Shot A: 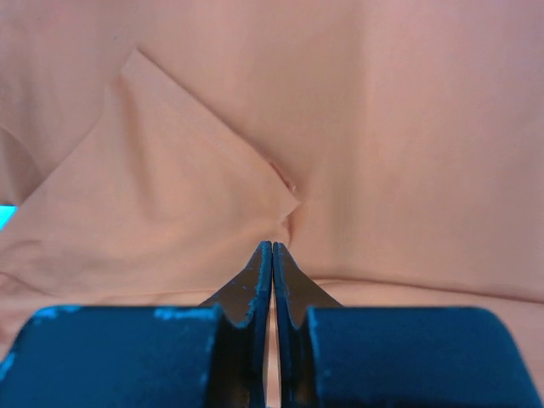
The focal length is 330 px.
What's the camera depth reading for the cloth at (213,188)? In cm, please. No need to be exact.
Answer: 23
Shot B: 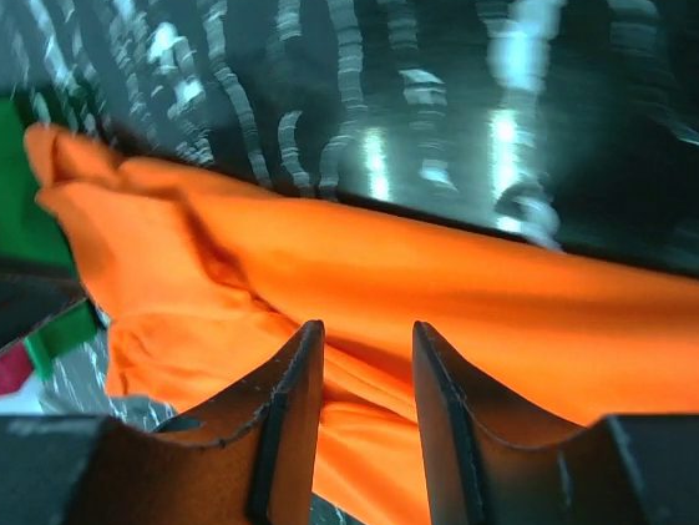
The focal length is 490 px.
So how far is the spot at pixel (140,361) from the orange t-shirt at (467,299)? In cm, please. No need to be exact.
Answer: 30
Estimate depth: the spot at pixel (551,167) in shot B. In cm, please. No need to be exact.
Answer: 16
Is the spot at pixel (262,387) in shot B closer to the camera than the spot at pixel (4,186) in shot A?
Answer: Yes
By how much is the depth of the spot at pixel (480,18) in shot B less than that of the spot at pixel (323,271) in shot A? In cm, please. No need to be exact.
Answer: 7
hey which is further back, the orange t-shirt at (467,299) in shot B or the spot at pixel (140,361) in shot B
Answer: spot at pixel (140,361) in shot B
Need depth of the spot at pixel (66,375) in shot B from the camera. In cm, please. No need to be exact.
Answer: 63
